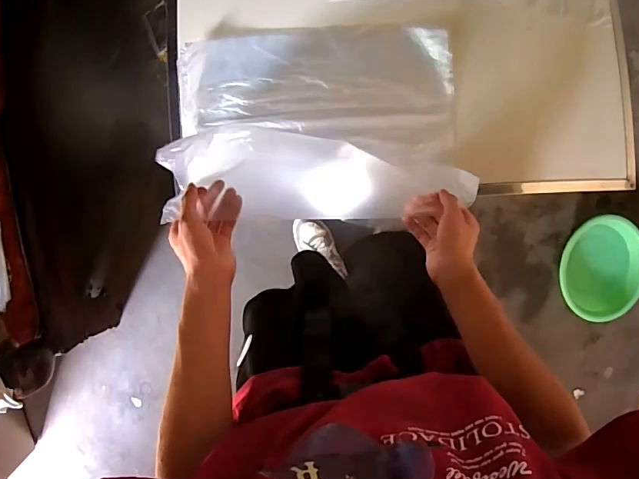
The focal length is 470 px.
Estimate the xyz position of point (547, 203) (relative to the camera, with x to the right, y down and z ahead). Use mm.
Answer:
(663, -117, 1272)

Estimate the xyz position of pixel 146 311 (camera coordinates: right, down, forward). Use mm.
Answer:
(-543, 212, 1390)

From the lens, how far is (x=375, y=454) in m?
0.312

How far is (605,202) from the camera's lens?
1306mm

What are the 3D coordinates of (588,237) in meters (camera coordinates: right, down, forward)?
(0.792, -0.021, 1.239)

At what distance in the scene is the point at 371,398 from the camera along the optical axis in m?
0.385

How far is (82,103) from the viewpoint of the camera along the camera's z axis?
4.040ft

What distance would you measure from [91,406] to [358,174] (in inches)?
49.13

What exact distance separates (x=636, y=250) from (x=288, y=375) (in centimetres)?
122.7

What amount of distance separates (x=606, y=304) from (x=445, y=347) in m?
1.024

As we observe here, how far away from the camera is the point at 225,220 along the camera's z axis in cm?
57.9

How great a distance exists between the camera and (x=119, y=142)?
1.343 m

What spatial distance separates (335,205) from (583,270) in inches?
35.75

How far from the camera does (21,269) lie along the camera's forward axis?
99.0 centimetres

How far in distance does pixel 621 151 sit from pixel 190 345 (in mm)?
762

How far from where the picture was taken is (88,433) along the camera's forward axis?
136.9cm

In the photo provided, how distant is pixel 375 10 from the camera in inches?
27.38

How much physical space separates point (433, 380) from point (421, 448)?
0.297ft
